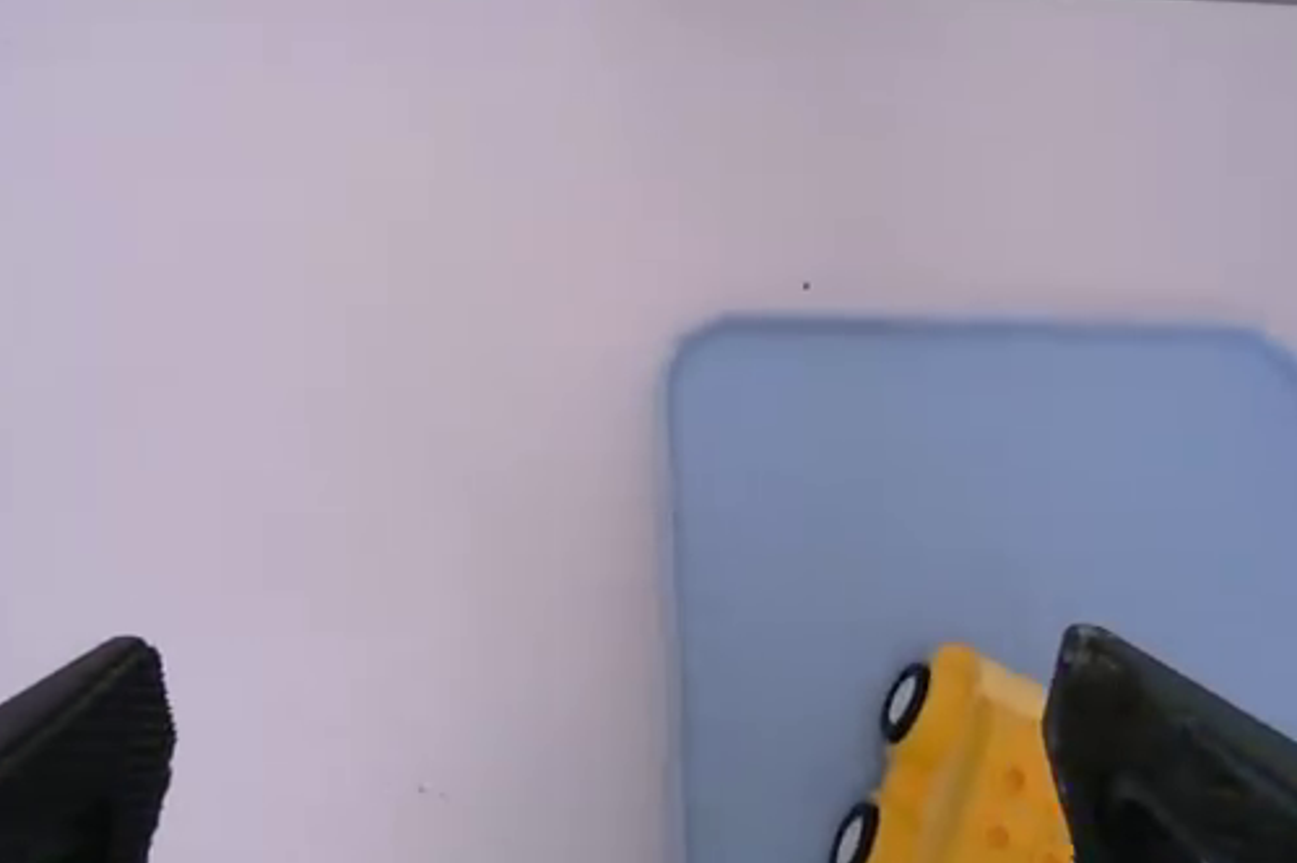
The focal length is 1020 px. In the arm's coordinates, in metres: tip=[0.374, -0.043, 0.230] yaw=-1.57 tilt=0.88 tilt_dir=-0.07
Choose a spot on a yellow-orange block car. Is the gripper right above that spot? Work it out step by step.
Yellow-orange block car: at (965, 799)
Spot straight below the gripper: (540, 754)
Offset right in the picture ≈ 0.123 m
Offset up in the picture ≈ -0.014 m
Picture right, in the arm's axes = (cos(yaw), sin(yaw)) = (cos(-1.57), sin(-1.57)) = (0.001, -1.000)
Picture up, in the arm's axes = (-sin(yaw), cos(yaw)) = (1.000, 0.001)
Move = offset right × picture right + offset up × picture up = 0.123 × (0.001, -1.000) + (-0.014) × (1.000, 0.001) = (-0.014, -0.123) m
Goal = tip + move = (0.374, -0.043) + (-0.014, -0.123) = (0.360, -0.166) m
Distance to move = √((-0.014)² + (-0.123)²) = 0.124 m
Lined up (within 0.02 m)? 0.124 ≥ 0.02, so no
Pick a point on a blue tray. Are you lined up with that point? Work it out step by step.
Blue tray: at (934, 461)
Spot straight below the gripper: (540, 754)
Offset right in the picture ≈ 0.150 m
Offset up in the picture ≈ 0.104 m
Picture right, in the arm's axes = (cos(yaw), sin(yaw)) = (cos(-1.57), sin(-1.57)) = (0.001, -1.000)
Picture up, in the arm's axes = (-sin(yaw), cos(yaw)) = (1.000, 0.001)
Move = offset right × picture right + offset up × picture up = 0.150 × (0.001, -1.000) + 0.104 × (1.000, 0.001) = (0.104, -0.150) m
Goal = tip + move = (0.374, -0.043) + (0.104, -0.150) = (0.478, -0.193) m
Distance to move = √(0.104² + (-0.150)²) = 0.183 m
Lined up (within 0.02 m)? 0.183 ≥ 0.02, so no
